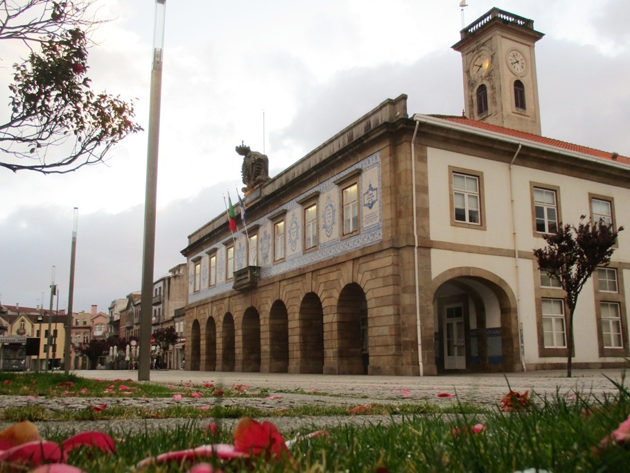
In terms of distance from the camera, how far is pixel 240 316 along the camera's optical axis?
113 feet

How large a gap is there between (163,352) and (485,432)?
75660 millimetres

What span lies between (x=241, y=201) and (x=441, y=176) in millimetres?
12609

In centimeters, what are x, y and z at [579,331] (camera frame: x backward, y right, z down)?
(-2349, 952, 344)

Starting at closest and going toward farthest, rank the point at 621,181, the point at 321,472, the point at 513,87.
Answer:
the point at 321,472, the point at 621,181, the point at 513,87

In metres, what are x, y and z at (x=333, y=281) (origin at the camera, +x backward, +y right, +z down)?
(-24.56, 0.70, 1.71)

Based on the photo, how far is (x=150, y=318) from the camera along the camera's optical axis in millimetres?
13555

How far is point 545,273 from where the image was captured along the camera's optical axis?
2330 centimetres

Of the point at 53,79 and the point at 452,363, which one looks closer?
the point at 53,79

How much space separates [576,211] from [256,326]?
17222mm

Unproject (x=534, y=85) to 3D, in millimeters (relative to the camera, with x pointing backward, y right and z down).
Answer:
(-33525, 11265, -7754)

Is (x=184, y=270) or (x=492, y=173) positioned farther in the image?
(x=184, y=270)

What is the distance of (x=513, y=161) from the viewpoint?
23546 millimetres

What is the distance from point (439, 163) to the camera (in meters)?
21.9

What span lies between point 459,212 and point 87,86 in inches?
569

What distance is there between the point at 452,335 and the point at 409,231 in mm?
6252

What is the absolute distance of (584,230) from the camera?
619 inches

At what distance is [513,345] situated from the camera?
2172 cm

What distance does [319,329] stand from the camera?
90.7 ft

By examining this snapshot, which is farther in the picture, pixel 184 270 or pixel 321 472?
pixel 184 270

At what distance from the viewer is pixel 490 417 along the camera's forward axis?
2352 millimetres

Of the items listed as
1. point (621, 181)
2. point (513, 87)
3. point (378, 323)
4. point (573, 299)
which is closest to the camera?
point (573, 299)

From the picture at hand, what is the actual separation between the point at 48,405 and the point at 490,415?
11.7 feet
